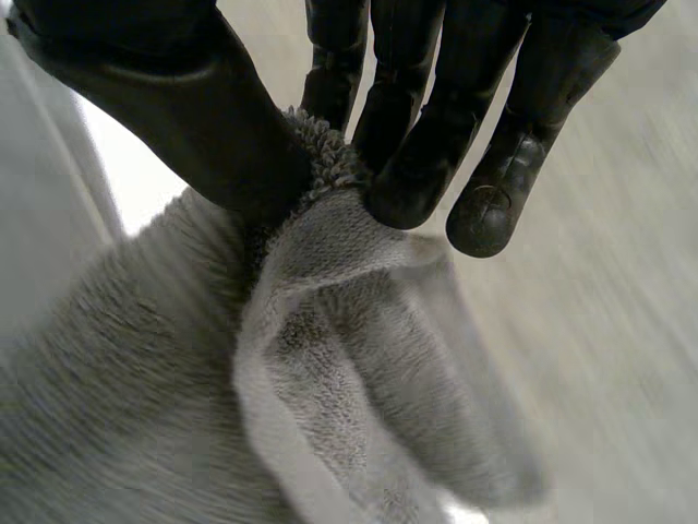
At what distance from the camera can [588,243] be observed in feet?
1.65

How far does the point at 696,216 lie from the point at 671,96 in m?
0.13

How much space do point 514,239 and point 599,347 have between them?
0.523 feet

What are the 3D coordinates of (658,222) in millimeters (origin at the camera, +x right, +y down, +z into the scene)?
(348, -40, 473)

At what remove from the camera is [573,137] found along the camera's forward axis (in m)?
0.51

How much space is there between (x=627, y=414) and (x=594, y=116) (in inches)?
13.67

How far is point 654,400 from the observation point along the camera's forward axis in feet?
1.57

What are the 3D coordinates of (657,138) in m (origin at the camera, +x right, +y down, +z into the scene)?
(0.345, -0.133, 0.471)

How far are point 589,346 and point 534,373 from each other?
0.07 m

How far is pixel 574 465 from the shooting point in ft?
1.70

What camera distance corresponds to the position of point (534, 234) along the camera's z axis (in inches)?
20.75

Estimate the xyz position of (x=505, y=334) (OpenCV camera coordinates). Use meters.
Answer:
(0.204, 0.097, 0.546)

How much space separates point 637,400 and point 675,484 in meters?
0.10

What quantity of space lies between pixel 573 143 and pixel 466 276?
204 millimetres

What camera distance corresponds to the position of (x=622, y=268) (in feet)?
1.60

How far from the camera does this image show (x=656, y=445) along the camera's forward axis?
48.1 centimetres

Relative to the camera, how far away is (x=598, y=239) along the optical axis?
0.50 m

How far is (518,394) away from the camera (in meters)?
0.54
